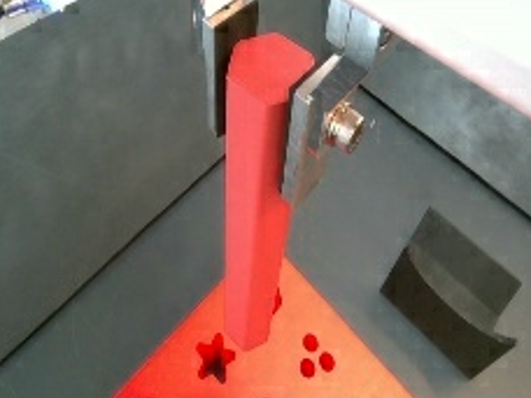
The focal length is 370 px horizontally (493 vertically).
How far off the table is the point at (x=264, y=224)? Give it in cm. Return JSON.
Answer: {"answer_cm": 25.1}
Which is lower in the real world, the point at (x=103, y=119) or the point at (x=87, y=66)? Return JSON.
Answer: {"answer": "point at (x=103, y=119)"}
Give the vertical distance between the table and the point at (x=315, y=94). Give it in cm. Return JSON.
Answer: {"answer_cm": 30.9}
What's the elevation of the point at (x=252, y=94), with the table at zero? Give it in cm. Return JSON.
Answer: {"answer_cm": 30.1}
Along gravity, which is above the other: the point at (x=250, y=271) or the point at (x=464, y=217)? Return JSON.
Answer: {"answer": "point at (x=250, y=271)"}
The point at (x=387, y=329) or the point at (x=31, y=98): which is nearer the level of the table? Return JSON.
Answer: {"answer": "point at (x=387, y=329)"}
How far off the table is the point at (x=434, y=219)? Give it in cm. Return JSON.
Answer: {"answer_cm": 3.3}
